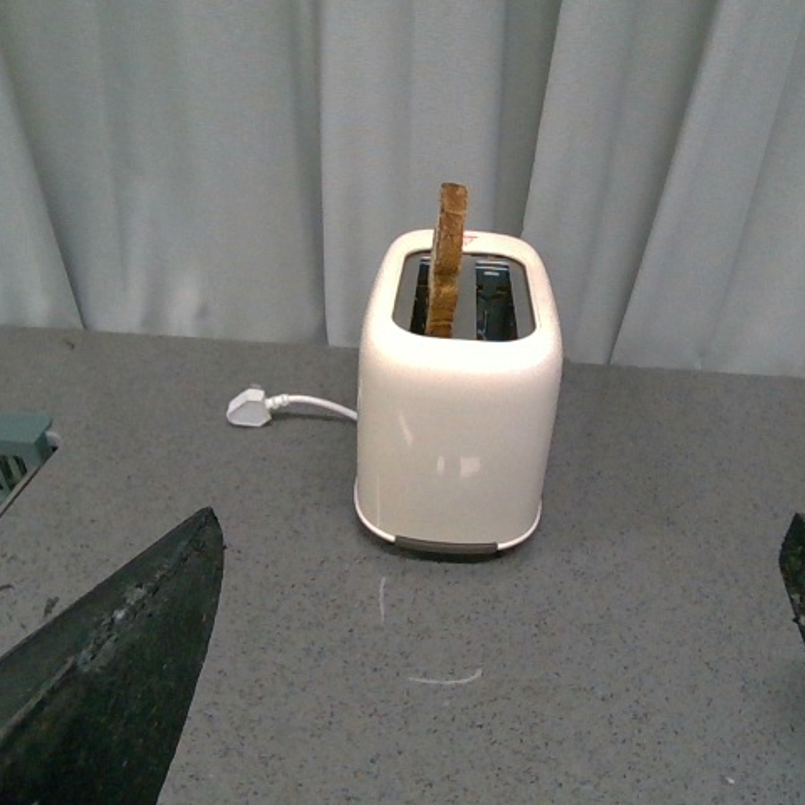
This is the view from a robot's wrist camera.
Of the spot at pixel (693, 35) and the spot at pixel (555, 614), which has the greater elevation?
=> The spot at pixel (693, 35).
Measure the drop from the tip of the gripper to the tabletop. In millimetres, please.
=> 281 mm.
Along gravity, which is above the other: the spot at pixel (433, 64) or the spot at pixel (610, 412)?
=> The spot at pixel (433, 64).
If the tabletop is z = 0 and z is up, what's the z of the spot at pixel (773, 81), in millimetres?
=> 287 mm.
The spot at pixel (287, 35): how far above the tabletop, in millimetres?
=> 297 mm.
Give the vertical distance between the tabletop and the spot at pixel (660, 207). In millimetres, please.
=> 176 mm.
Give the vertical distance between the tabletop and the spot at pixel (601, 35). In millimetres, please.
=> 312 mm.
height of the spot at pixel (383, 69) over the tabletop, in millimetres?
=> 276 mm.
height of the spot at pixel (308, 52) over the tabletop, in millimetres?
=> 284 mm.
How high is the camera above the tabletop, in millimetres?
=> 353 mm.
